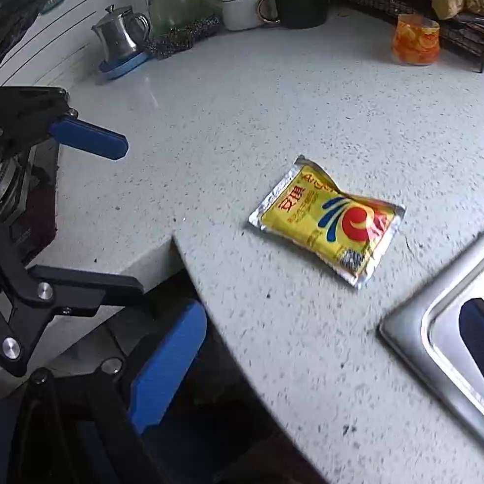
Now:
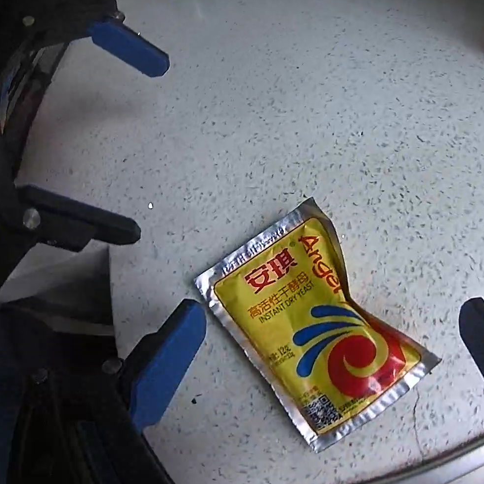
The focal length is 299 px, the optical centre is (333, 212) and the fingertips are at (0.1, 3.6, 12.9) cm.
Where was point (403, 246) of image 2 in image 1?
[359, 168]
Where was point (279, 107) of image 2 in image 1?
[260, 127]
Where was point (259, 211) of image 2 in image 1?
[272, 178]
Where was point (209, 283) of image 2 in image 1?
[257, 218]
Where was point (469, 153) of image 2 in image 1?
[380, 115]
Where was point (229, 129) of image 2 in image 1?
[234, 147]
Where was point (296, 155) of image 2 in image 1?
[281, 146]
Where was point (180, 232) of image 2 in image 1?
[226, 205]
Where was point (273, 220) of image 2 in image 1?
[282, 177]
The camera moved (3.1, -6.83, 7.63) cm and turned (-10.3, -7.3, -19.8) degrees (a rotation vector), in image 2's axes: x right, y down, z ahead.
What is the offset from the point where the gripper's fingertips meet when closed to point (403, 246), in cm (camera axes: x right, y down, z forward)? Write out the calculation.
Same point in image 1: (359, 168)
Lens distortion: small
Without the rotation = (359, 168) rotated by (10.3, 7.3, 19.8) degrees = (423, 130)
Disparity in y = 130 - 246 = -116 px
Pixels from centre = 130 - 212 = -82 px
Depth = (focal length * move down - pixels from centre * move ahead) / disparity = (299 * (-6.83) - (-82) * 7.63) / (-116) = (-2042.17 - (-625.66)) / (-116) = -1416.51 / (-116) = 12.2 cm
Right of the camera = (x - centre x) * depth / focal length = (403 - 333) * 12.2 / 299 = 2.9 cm
Down from the camera = (y - centre y) * depth / focal length = (246 - 212) * 12.2 / 299 = 1.4 cm
Offset = (right, down, depth) - fingertips = (2.9, 1.4, 12.2) - (0.1, 3.6, 12.9) = (2.8, -2.2, -0.7) cm
Between the fingers? no
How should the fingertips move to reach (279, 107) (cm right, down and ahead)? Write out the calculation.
Same point in image 1: (260, 127)
Lens distortion: small
Without the rotation = (260, 127) rotated by (10.3, 7.3, 19.8) degrees = (339, 53)
Disparity in x = 339 - 279 = 60 px
Pixels from centre = 339 - 333 = 6 px
Depth = (focal length * move right - pixels from centre * move ahead) / disparity = (299 * 3.1 - 6 * 7.63) / 60 = (926.9 - 45.78) / 60 = 881.12 / 60 = 14.7 cm
Right of the camera ~ -2.8 cm
Down from the camera ~ -5.5 cm
Offset = (right, down, depth) - fingertips = (-2.8, -5.5, 14.7) - (0.1, 3.6, 12.9) = (-2.9, -9.1, 1.8) cm
Between the fingers? no
